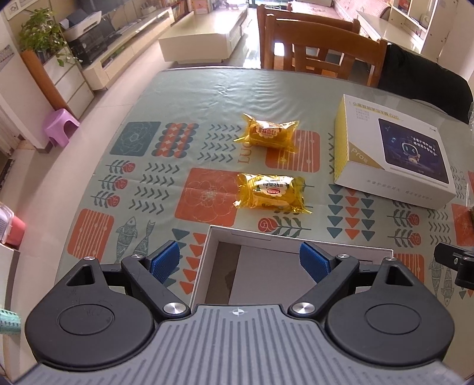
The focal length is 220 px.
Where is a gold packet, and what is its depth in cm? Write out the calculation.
Pixel: (259, 191)
Edge pixels: (238, 191), (302, 195)
Size in pixels = √((302 − 238)² + (195 − 191)²) = 64 px
Actual size ≈ 9.9 cm
Distance = focal length × actual size ÷ size in pixels = 220 × 9.9 ÷ 64 = 34.0 cm
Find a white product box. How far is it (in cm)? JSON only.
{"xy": [389, 154], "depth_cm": 30.5}
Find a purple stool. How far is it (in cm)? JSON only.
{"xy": [61, 116], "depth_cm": 145.6}
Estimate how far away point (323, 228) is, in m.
0.330
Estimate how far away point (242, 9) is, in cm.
200.3
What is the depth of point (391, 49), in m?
0.470
